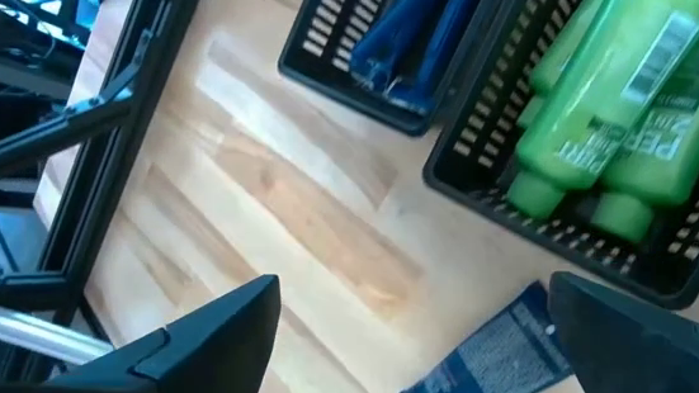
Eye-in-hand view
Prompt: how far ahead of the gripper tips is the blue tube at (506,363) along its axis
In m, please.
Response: Approximately 0.075 m.

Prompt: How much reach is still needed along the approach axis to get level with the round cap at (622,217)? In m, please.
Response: 0.068 m along the approach axis.

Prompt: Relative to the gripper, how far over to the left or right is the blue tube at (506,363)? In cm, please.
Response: I'd say 5.1 cm right.

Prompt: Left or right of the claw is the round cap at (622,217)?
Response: right

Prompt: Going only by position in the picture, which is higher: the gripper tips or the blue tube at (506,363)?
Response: In the picture, the gripper tips appear higher than the blue tube at (506,363).

